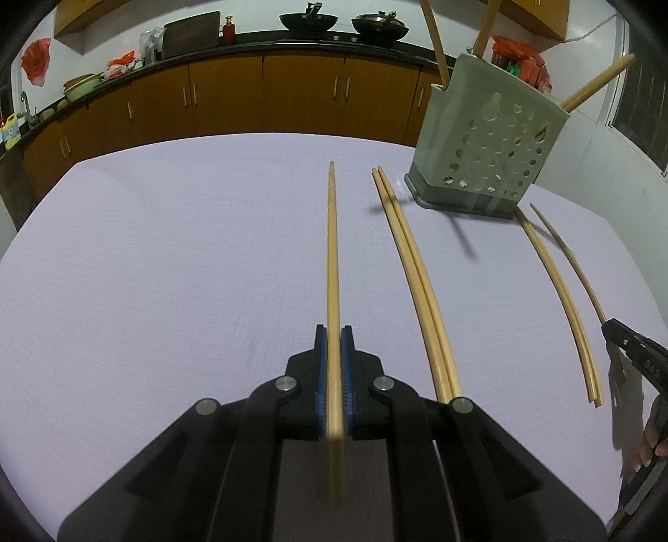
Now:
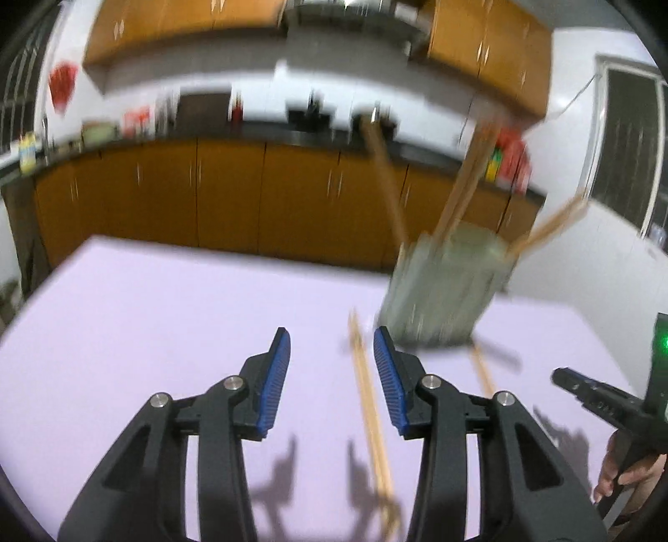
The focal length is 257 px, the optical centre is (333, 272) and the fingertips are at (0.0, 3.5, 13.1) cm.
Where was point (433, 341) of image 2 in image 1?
[477, 209]
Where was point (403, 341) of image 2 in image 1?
[444, 204]
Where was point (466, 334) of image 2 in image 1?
[513, 206]
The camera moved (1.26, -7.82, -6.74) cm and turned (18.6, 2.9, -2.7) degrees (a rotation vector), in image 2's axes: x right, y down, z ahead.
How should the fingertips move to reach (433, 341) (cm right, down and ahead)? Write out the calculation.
Same point in image 1: (477, 209)
Lens distortion: too large to triangulate
Depth by eye ≈ 30.5 cm
Right of the camera ≈ 12.9 cm
Down from the camera ≈ 8.9 cm
From the fingertips = (right, down, depth) - fingertips = (12.9, 8.9, 30.5) - (0.0, 3.5, 13.1) = (12.9, 5.4, 17.4) cm
Between the fingers? no
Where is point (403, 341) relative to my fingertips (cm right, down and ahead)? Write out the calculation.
Same point in image 1: (444, 204)
Lens distortion: too large to triangulate
Depth by eye ≈ 29.8 cm
Right of the camera ≈ 8.6 cm
Down from the camera ≈ 8.5 cm
From the fingertips = (right, down, depth) - fingertips = (8.6, 8.5, 29.8) - (0.0, 3.5, 13.1) = (8.6, 5.0, 16.7) cm
Between the fingers? no
